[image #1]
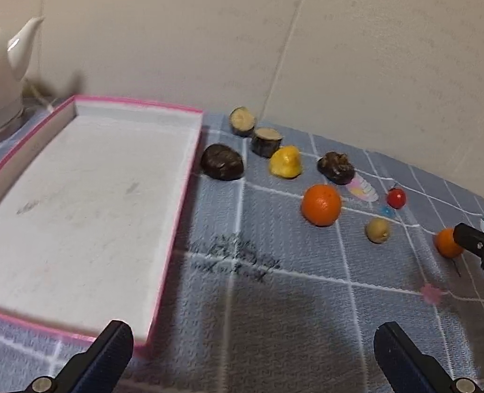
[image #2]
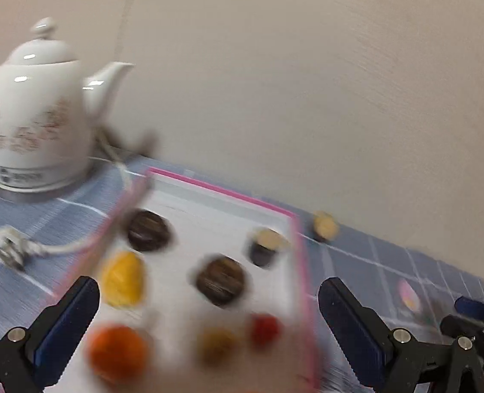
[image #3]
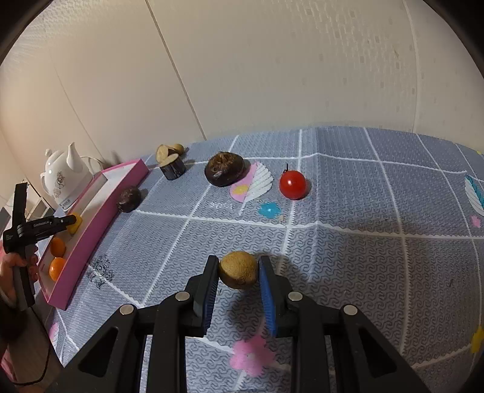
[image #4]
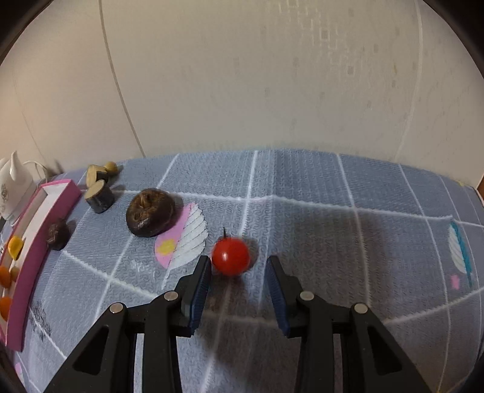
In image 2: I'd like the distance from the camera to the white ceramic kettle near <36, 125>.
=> 19 cm.
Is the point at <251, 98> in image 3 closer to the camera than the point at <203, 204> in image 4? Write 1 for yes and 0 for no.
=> 0
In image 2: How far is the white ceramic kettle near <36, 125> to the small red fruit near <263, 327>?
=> 27 cm.
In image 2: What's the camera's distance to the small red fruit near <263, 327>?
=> 19 cm.
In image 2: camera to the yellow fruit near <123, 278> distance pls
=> 18 cm.
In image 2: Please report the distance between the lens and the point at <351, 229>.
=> 42 cm.
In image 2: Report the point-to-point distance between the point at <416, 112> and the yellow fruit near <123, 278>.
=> 43 cm.
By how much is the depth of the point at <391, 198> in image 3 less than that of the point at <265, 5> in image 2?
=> 14 cm.
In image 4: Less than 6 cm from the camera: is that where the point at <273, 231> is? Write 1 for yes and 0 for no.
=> 0
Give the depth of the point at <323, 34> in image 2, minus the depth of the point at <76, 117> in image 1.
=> -5 cm.
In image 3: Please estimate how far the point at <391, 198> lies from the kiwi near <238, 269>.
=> 16 cm.
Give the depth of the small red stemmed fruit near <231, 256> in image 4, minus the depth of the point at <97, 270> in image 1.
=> -7 cm.
